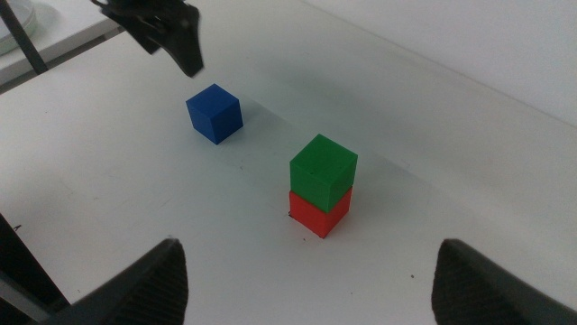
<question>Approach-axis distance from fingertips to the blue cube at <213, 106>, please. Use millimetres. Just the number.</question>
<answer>426</answer>
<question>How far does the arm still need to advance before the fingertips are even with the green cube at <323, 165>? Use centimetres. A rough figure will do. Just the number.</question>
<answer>27</answer>
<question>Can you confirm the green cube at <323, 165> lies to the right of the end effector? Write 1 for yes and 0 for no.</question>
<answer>1</answer>
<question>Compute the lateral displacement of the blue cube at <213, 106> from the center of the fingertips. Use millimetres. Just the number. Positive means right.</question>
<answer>-107</answer>
